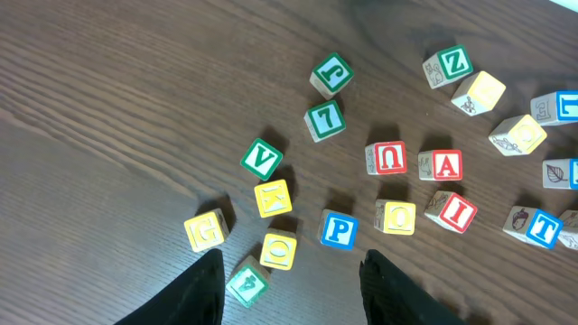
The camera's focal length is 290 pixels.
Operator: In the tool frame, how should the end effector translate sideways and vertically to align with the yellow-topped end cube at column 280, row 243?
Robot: The gripper should go 0.009 m left and 0.114 m down.
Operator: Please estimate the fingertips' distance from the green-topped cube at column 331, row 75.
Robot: The gap is 0.223 m.
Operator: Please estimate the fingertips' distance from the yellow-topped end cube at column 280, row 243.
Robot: The gap is 0.180 m.
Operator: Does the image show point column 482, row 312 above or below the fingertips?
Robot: In the image, point column 482, row 312 is below the fingertips.
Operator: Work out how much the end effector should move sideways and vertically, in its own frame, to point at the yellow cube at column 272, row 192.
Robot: The in-plane displacement from the gripper axis to the yellow cube at column 272, row 192 amounts to 0.017 m left and 0.072 m down.
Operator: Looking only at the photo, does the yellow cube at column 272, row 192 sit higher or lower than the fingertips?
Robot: The yellow cube at column 272, row 192 is higher in the photo.
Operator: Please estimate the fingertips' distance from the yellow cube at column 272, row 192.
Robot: The gap is 0.178 m.
